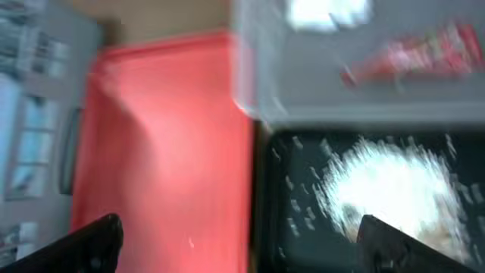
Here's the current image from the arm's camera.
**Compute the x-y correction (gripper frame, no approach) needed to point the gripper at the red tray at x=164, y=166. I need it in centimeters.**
Shift 11.5 centimeters left and 12.2 centimeters down.

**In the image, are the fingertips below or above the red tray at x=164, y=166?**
In the image, the fingertips are below the red tray at x=164, y=166.

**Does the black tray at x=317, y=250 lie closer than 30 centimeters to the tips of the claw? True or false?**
True.

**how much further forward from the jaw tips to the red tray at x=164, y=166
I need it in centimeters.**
About 24.1 centimeters, forward only.

